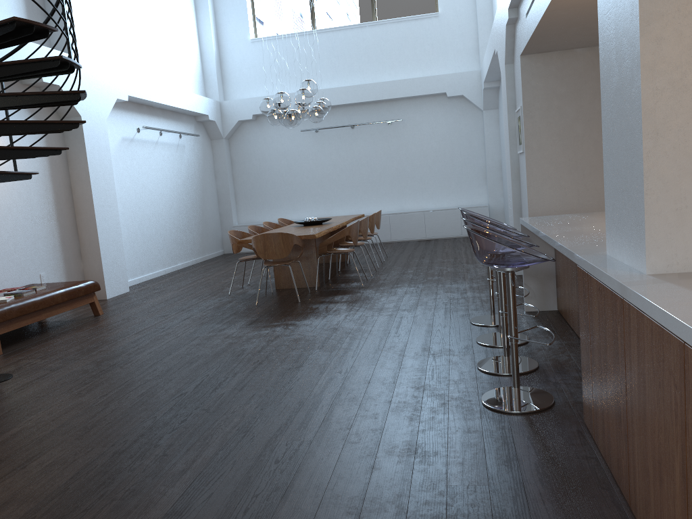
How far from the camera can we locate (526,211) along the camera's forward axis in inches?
267

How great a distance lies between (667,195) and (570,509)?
1.23 meters

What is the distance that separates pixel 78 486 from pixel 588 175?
5694mm

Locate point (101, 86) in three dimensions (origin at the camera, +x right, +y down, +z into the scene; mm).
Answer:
(-3544, -2498, 8671)

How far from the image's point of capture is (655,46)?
2.15m

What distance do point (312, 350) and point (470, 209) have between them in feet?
27.0

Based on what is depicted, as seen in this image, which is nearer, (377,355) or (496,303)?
(377,355)

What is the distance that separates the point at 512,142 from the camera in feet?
23.7

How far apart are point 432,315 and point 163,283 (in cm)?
542

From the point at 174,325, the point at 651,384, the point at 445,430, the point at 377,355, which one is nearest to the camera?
the point at 651,384

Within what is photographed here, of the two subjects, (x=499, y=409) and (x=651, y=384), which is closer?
(x=651, y=384)

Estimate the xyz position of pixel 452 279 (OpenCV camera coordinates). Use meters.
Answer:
(1.34, 0.25, 7.55)

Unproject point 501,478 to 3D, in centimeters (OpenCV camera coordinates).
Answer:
(66, 93, 256)

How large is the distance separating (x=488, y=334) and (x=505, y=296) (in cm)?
93

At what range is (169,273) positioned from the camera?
1085 cm

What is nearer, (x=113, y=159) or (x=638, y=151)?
(x=638, y=151)

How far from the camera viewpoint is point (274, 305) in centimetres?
691

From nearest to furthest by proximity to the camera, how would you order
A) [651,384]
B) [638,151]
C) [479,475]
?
[651,384] < [638,151] < [479,475]

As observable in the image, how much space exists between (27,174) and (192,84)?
768 cm

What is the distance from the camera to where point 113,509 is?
8.48 ft

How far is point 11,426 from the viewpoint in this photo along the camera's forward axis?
12.2 feet

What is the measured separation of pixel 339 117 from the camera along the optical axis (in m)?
13.0

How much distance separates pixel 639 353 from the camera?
1.98 meters
